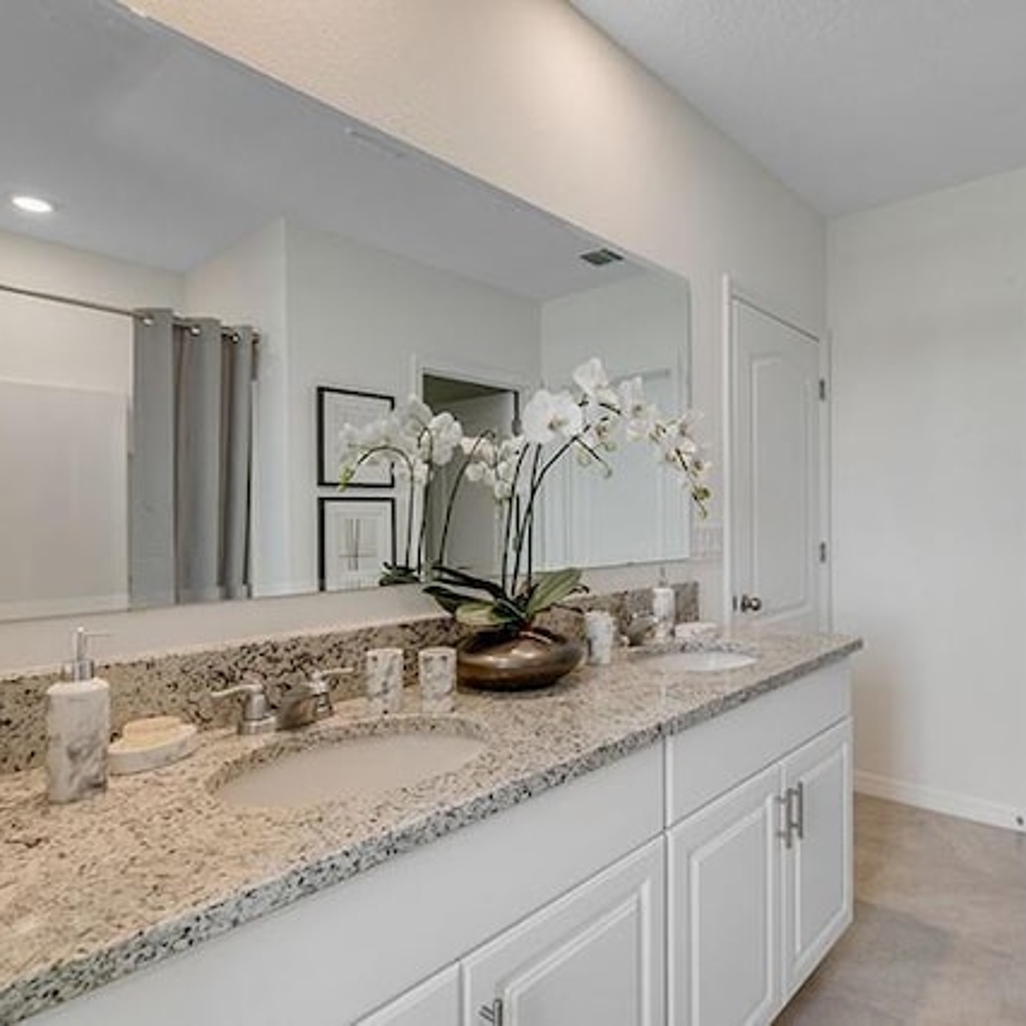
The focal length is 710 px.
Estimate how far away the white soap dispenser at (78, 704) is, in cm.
85.6
